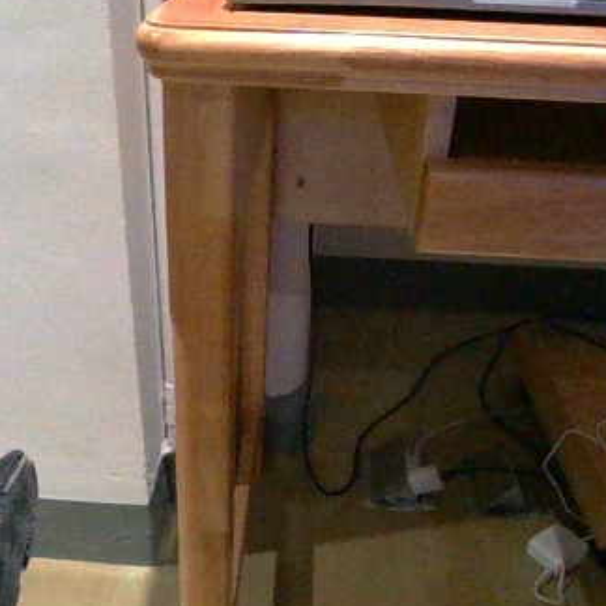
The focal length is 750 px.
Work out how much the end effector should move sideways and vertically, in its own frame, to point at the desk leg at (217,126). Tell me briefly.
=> It's 1.3 inches left and 1.3 inches down.
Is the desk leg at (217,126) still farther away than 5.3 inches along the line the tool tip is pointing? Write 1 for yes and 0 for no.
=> 1
